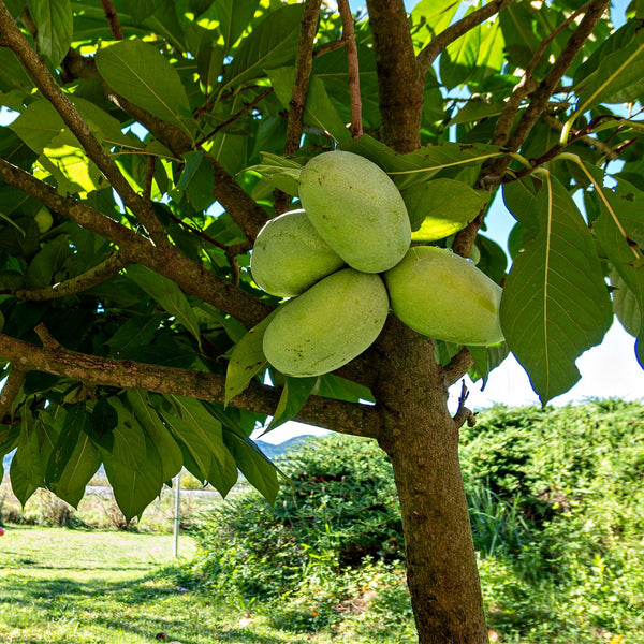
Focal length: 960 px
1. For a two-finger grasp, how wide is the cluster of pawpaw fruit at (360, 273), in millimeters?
196
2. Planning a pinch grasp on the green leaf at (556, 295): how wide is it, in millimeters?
88
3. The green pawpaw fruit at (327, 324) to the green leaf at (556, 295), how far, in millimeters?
210
